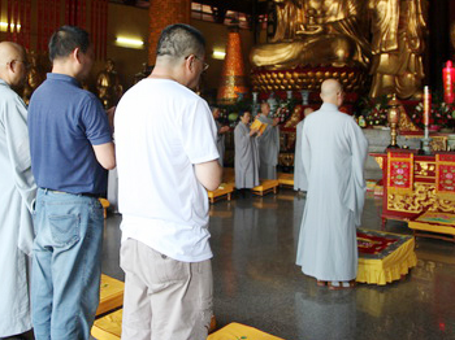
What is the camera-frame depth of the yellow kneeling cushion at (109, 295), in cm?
245.9
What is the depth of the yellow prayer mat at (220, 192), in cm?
572.7
